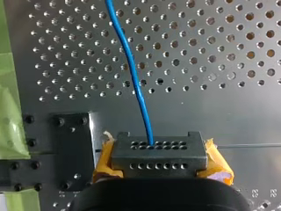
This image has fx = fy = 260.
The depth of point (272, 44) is 10.8 in.
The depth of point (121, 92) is 12.5 in.
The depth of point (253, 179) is 11.6 in.
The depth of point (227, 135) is 11.6 in.
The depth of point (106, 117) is 12.8 in.
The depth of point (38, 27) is 13.0 in.
